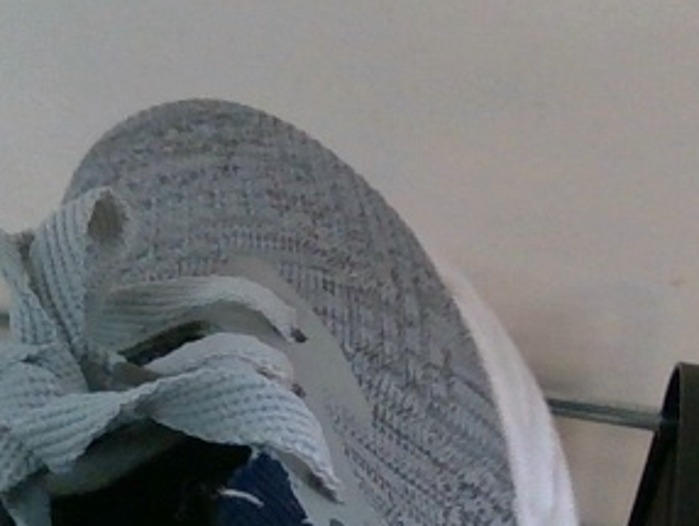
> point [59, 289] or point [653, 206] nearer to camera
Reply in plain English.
I'd say point [59, 289].
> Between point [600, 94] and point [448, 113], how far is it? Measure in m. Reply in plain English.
My estimate is 0.052 meters.
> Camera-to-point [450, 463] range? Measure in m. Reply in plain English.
Around 0.137 meters.
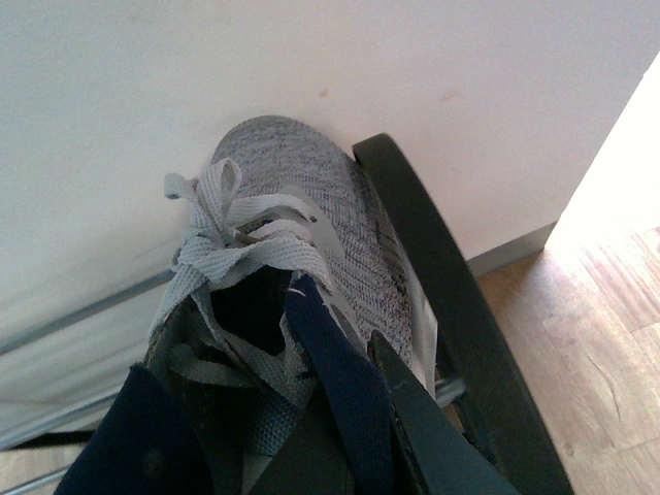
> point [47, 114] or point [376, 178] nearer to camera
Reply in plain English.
I'd say point [376, 178].
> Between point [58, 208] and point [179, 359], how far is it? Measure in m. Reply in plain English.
My estimate is 0.192 meters.
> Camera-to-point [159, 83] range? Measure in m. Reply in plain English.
Around 0.189 meters.
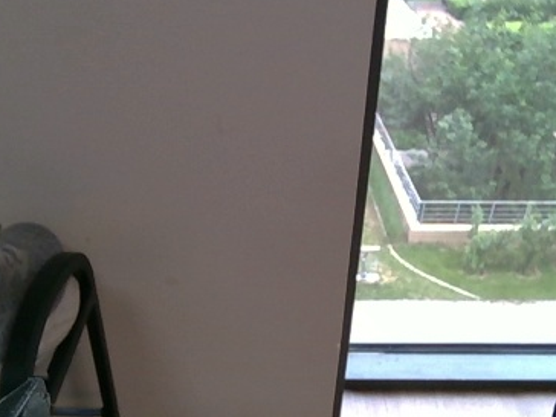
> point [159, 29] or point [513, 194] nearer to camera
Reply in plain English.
I'd say point [159, 29].
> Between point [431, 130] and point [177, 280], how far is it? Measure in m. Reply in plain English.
My estimate is 0.534 meters.
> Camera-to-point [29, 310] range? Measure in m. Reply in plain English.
Around 0.400 meters.
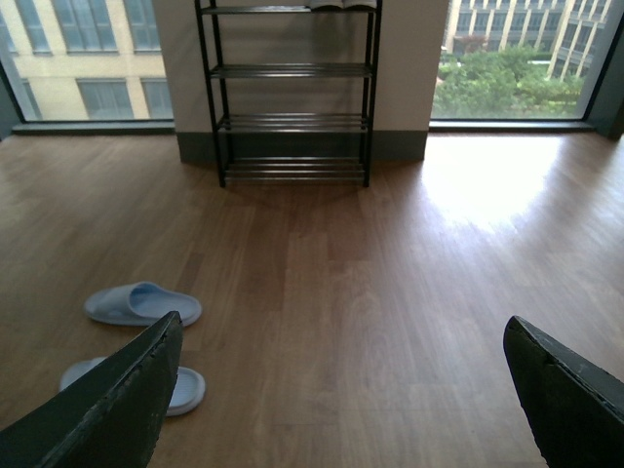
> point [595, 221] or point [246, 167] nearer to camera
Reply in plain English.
I'd say point [595, 221].
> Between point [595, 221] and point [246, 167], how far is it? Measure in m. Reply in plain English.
My estimate is 1.167 meters.
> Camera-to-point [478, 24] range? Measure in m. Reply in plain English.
Around 1.759 meters.
